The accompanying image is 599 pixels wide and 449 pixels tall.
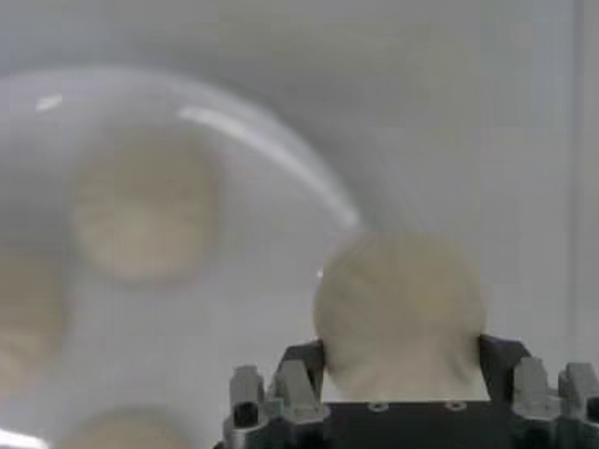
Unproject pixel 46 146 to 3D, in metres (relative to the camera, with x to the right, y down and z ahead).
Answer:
(-0.148, -0.047, 0.347)

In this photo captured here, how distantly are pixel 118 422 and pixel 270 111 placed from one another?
22.2 centimetres

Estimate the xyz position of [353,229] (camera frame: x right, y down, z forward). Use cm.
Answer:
(4.0, 0.4, 39.6)

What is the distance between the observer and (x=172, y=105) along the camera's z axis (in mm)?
370

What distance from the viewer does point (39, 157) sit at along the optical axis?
346mm

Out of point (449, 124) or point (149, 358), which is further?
point (449, 124)

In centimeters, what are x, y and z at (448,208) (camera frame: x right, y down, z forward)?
(11.8, -1.3, 41.9)

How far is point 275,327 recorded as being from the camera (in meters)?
0.375

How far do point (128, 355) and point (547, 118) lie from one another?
0.365 meters

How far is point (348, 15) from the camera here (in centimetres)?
40.7

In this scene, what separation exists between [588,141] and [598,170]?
2.7 cm

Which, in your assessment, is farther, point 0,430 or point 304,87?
point 304,87

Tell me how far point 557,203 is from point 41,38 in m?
0.380

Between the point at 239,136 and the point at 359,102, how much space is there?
0.095 meters

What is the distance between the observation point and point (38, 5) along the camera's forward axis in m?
0.357

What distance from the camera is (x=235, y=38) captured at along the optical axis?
0.385 metres

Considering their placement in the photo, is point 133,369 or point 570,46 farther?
point 570,46

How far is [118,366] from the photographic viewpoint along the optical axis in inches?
13.87

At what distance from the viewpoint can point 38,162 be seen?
34.5cm

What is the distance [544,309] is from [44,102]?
0.382 meters

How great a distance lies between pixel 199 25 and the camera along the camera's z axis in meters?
0.380
